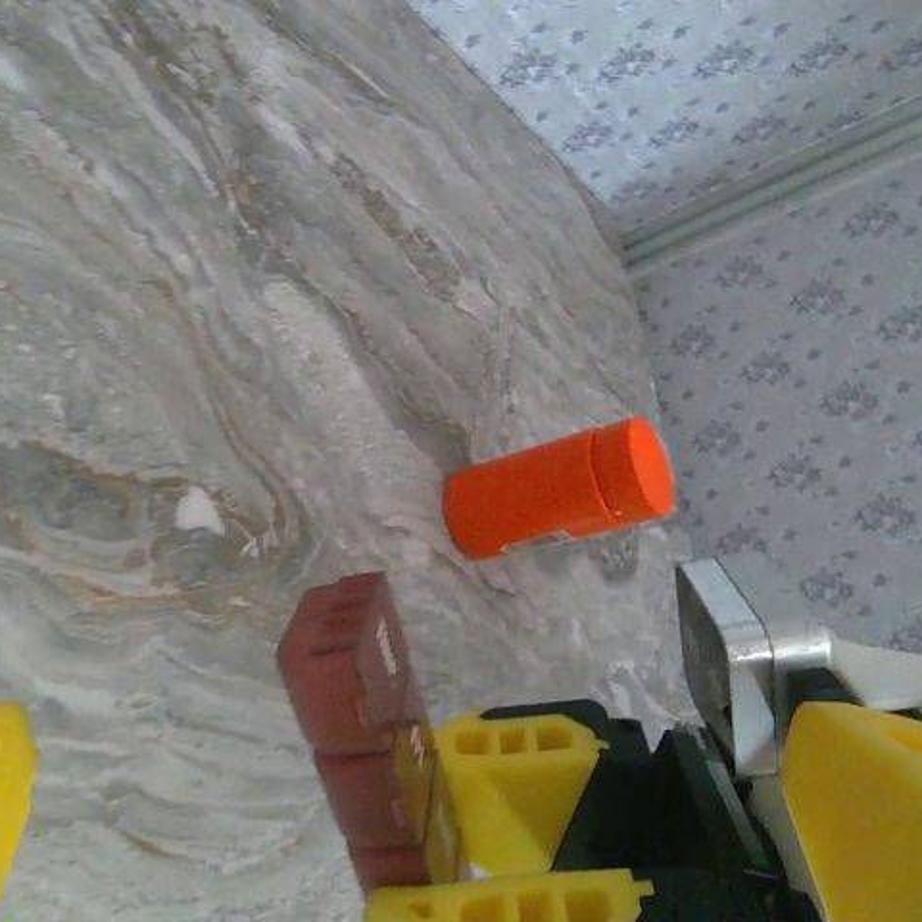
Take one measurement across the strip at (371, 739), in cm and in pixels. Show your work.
Real span ≈ 7.5 cm
Edges: (320, 585), (420, 884)
Apparent span = sqrt((420 - 320)^2 + (884 - 585)^2) = 315 px
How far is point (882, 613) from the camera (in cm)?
68.2
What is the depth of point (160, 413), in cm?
28.1
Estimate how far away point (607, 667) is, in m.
0.520
